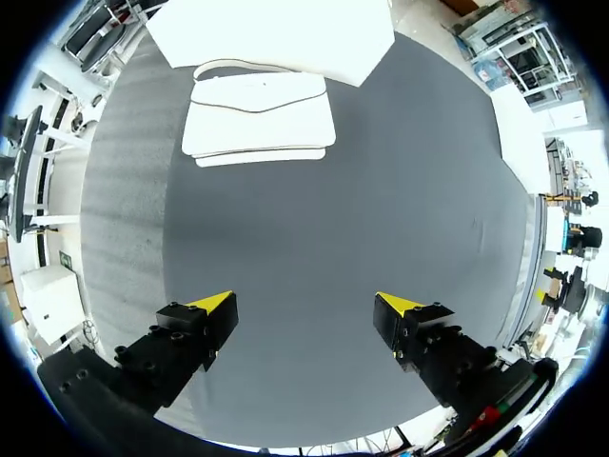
point column 238, row 340 distance from viewpoint ... 11.8 inches
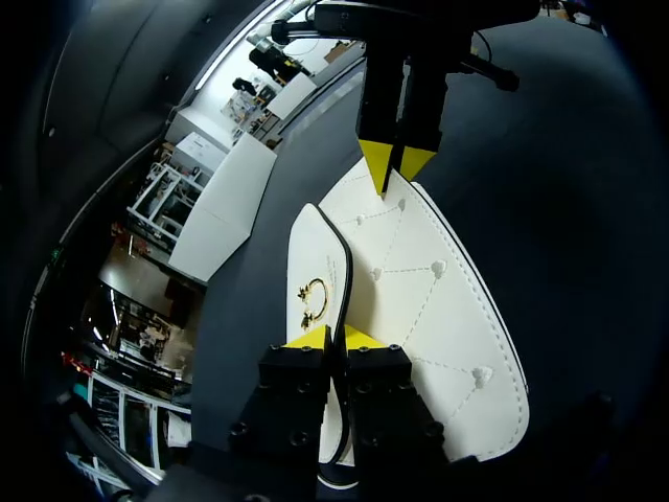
point column 160, row 266 distance from viewpoint ... 93.6 inches
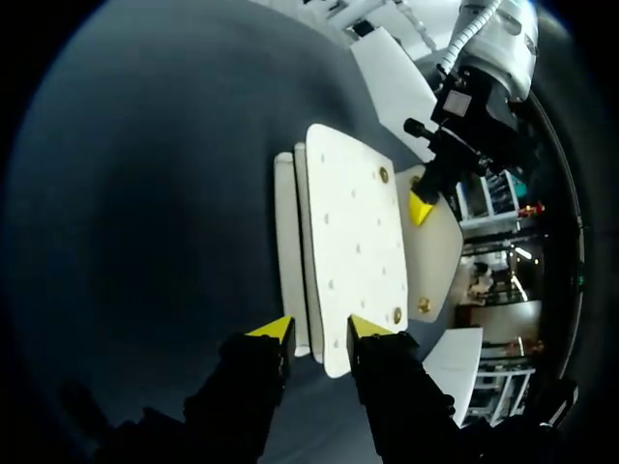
the snap at pixel column 423, row 305 distance from viewpoint ... 8.4 inches
